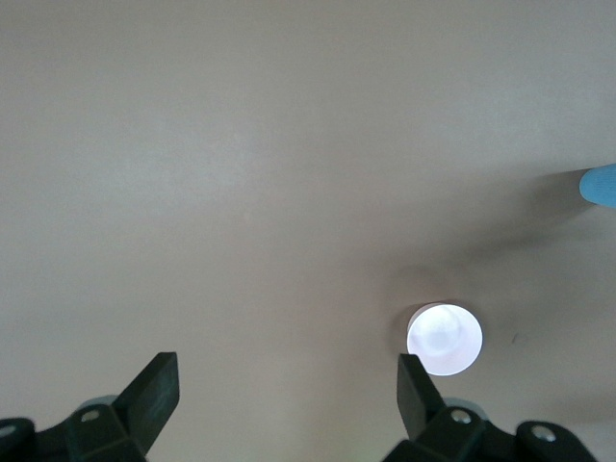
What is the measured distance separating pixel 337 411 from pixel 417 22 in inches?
25.62

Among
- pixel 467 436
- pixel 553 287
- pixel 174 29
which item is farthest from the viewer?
pixel 553 287

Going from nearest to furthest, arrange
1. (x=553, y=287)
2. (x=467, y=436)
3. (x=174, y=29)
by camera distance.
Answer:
(x=467, y=436) < (x=174, y=29) < (x=553, y=287)

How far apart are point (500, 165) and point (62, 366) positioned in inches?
32.27

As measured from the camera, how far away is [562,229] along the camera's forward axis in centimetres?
60.0

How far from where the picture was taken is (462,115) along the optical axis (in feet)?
1.896

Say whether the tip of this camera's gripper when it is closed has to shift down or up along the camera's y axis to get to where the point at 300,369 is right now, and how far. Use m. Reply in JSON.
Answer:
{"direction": "down", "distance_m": 0.170}

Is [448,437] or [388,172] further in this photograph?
[388,172]

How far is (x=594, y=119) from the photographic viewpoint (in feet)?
1.883

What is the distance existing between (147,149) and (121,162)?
0.048 meters

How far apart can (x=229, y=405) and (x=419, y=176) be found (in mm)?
511

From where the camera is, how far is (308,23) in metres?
0.563

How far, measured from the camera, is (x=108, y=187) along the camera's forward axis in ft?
1.991

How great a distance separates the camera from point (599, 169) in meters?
0.556

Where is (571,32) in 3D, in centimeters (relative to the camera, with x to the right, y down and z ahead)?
(39.1, -30.5, 55.7)

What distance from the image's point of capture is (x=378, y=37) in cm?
56.4

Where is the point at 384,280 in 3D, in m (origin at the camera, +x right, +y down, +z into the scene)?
(0.122, 0.075, 0.620)

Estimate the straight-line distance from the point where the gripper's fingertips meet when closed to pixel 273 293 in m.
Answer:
0.467

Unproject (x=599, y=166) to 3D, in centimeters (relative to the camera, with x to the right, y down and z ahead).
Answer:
(45.5, -10.9, 58.4)

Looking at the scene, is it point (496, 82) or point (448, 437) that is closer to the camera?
point (448, 437)

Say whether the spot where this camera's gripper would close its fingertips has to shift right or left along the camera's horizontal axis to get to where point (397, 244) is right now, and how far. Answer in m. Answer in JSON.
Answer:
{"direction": "right", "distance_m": 0.153}

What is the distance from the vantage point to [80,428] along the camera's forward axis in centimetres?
9.9

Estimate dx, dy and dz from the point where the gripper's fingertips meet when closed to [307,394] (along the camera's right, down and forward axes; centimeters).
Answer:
(0.4, 21.7, 48.8)

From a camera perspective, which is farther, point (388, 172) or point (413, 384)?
point (388, 172)

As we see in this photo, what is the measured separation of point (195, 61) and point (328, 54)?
20.6 cm

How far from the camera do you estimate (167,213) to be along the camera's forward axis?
61.1 cm

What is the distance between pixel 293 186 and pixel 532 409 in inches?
22.45
